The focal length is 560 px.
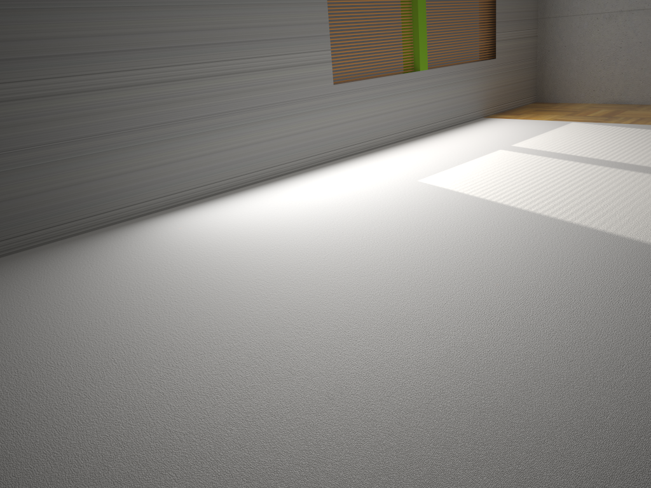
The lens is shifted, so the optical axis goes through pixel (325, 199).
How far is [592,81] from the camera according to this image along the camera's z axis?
7070 mm

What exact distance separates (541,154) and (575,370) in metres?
3.17

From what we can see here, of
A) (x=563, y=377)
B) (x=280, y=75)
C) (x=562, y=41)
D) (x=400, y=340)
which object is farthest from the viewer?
(x=562, y=41)

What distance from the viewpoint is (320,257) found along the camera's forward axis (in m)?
2.83

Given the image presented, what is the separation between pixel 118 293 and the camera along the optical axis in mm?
2604

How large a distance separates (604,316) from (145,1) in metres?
3.17

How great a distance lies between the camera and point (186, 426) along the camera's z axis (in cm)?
164

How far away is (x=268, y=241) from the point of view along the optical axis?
123 inches

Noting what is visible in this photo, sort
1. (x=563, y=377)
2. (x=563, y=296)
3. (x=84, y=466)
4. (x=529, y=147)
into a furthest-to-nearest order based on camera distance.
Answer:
(x=529, y=147) > (x=563, y=296) > (x=563, y=377) > (x=84, y=466)

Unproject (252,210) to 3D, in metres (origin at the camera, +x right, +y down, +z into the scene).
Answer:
(-0.49, 0.07, 3.75)

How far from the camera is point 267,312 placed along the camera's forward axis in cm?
229

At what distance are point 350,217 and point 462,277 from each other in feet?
3.54

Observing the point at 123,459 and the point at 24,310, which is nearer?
the point at 123,459

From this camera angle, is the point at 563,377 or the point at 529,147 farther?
the point at 529,147

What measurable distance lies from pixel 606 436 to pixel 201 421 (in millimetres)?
1114

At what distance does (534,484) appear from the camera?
1.33 m

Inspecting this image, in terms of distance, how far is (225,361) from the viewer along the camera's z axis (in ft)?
6.43

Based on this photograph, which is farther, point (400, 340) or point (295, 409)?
point (400, 340)

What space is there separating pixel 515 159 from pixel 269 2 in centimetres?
231

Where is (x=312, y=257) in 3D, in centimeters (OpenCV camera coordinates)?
(-7, 30, 284)

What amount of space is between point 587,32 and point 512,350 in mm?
6268

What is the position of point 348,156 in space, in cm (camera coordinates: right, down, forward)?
(21, -39, 516)

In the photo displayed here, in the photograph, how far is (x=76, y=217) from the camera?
11.5 ft
